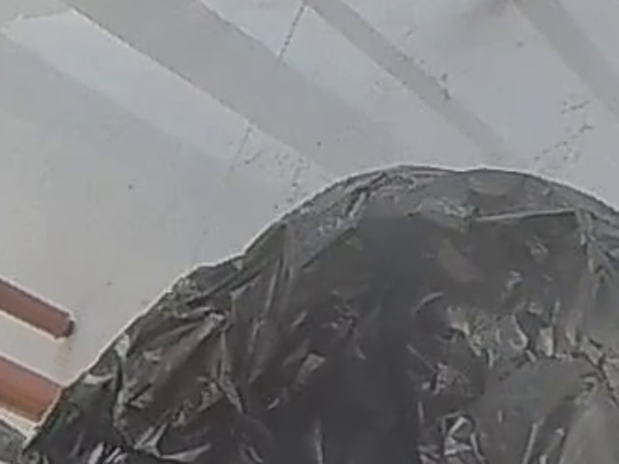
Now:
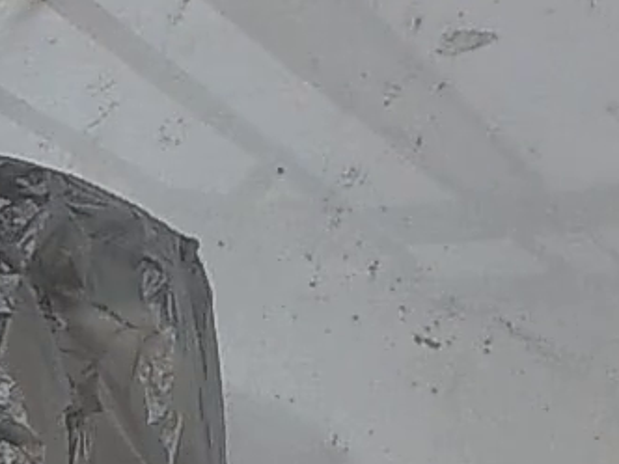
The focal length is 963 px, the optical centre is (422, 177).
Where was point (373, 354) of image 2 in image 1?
out of view
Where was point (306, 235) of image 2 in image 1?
out of view
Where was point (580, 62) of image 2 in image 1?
out of view
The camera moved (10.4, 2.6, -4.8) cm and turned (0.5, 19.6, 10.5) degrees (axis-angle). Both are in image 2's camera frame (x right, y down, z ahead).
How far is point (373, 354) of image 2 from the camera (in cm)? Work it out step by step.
In image 1: out of view, so can't triangulate
Depth ≈ 51.4 cm
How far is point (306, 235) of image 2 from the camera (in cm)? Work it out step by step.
In image 1: out of view, so can't triangulate
Depth ≈ 55.7 cm
